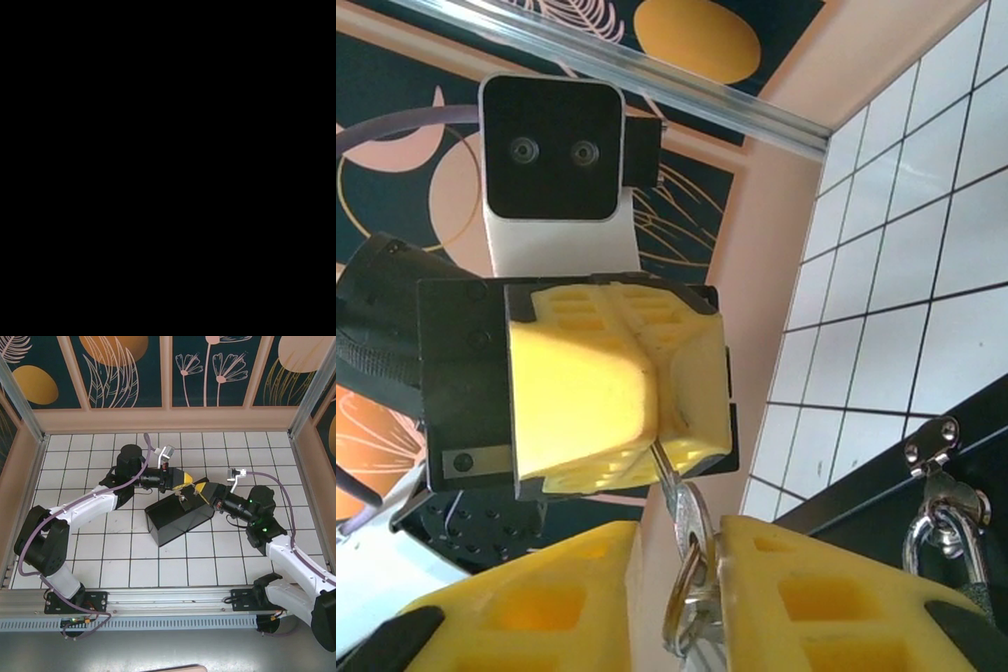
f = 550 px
Prompt: How much farther forward along the gripper's axis is the hasp at pixel [933, 441] than the fingertips? No need to be exact. Use a full sentence.
Response: Depth-wise, along the approach, the hasp at pixel [933, 441] lies in front of the fingers by 6 cm.

Prompt: Left or right: where is the hasp at pixel [933, 441] relative to the jaws? Tell me briefly.
Response: The hasp at pixel [933, 441] lies to the gripper's right.

